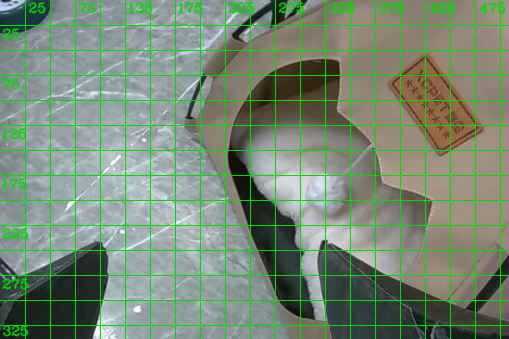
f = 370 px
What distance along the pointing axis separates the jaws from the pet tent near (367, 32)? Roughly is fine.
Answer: The pet tent near (367, 32) is 184 millimetres ahead.
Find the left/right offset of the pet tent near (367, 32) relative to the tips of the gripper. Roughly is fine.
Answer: About 107 millimetres to the right, I think.
